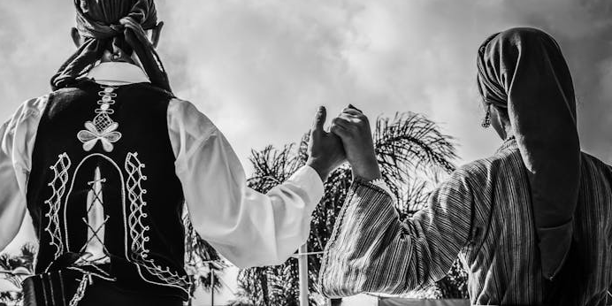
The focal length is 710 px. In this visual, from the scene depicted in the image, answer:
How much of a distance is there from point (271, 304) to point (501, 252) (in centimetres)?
643

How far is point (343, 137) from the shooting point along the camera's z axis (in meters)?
2.22

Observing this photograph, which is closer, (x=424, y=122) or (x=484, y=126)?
(x=484, y=126)

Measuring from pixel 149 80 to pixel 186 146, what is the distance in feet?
0.99

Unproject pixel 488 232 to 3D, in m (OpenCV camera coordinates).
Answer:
(0.51, 0.22, 1.99)

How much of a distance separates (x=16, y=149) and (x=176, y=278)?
2.08ft

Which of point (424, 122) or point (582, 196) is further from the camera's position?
point (424, 122)

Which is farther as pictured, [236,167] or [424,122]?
[424,122]

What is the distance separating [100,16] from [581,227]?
5.45 feet

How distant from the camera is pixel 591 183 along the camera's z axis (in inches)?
83.8

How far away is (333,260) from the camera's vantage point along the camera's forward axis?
2.02 m

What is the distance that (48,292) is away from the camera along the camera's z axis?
2013 mm

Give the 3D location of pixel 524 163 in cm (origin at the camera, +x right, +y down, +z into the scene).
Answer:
(62, 3, 202)

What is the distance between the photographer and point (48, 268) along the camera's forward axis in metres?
2.04

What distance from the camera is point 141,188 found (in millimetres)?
2059

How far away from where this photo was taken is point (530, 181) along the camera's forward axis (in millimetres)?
2008

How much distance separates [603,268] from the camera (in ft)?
6.71

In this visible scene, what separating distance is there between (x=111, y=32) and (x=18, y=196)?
0.60 metres

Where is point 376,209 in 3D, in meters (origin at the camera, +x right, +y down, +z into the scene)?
(0.20, 0.16, 2.01)

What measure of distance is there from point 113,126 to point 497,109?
1165mm

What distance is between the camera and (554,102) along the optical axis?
200 cm
